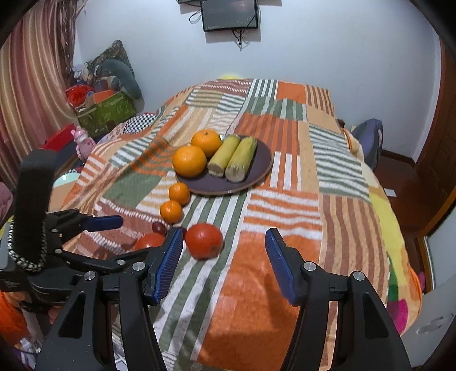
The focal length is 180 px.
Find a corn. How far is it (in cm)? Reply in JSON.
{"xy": [238, 166], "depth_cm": 29.1}
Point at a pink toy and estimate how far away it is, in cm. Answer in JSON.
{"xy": [84, 142], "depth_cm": 75.6}
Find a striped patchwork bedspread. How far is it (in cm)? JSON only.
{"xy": [224, 314], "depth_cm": 14.5}
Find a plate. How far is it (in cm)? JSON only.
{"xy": [205, 184], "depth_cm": 31.7}
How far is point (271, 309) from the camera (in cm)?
15.2
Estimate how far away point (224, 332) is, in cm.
13.1
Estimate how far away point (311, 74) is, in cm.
100.3
